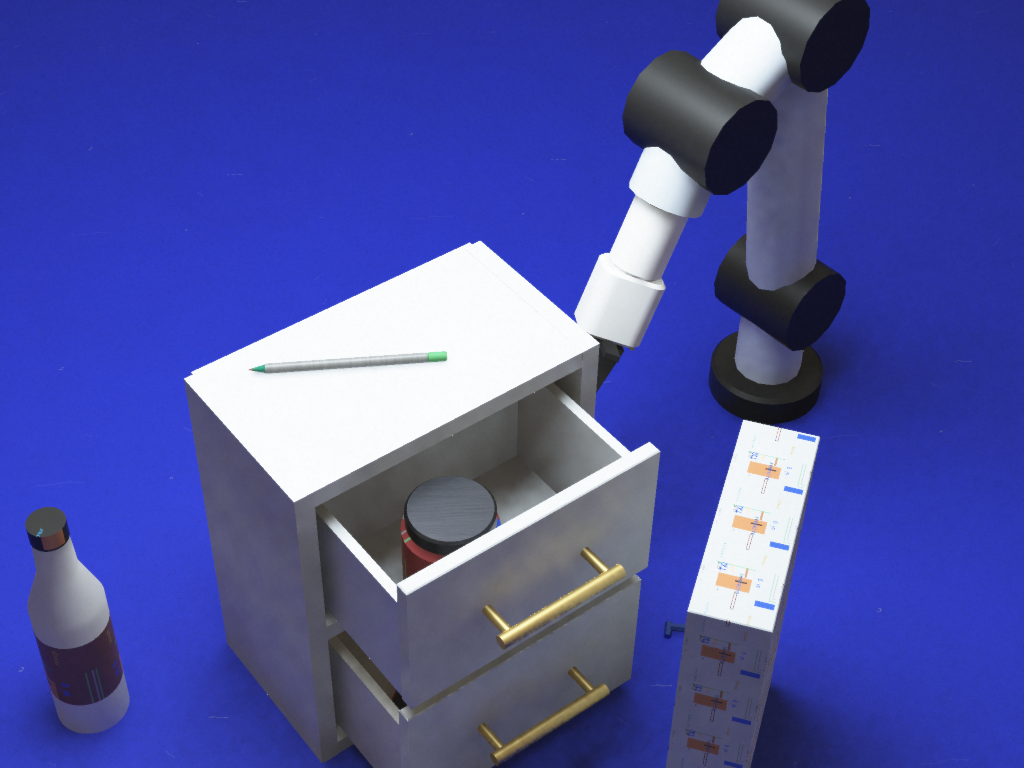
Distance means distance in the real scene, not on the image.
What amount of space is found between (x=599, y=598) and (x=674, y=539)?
0.256m

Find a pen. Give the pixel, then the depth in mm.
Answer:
(351, 362), 1270 mm

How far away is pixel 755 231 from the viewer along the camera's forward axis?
1.553 m

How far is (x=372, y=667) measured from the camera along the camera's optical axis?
144.6 cm

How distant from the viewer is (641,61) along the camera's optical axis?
2.148 metres

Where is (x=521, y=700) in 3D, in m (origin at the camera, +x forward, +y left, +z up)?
(1.344, -0.007, -0.249)

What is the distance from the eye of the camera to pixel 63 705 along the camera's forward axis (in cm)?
139.5

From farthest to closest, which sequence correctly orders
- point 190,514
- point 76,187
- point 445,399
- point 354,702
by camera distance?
point 76,187, point 190,514, point 354,702, point 445,399

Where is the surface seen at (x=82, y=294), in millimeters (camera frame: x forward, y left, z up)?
(1812, 456, 95)

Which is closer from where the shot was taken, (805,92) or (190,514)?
(805,92)

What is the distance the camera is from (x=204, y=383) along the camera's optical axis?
126.0 cm

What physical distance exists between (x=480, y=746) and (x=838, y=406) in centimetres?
57.0

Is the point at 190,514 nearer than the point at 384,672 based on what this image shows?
No

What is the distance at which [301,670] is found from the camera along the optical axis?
1.335 metres

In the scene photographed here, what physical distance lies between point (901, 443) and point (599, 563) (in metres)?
0.537

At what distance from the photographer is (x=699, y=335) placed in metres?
1.781

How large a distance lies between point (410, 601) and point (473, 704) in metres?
0.181

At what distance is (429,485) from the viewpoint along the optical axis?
1.249 metres
